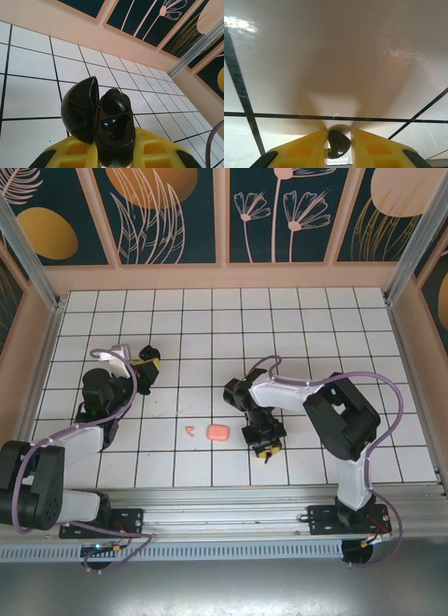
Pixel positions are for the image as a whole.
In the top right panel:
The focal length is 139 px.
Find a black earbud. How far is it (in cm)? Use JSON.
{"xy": [337, 141], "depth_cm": 8.9}
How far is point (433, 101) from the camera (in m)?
0.080
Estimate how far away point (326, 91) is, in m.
0.063
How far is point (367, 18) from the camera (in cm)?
4.1
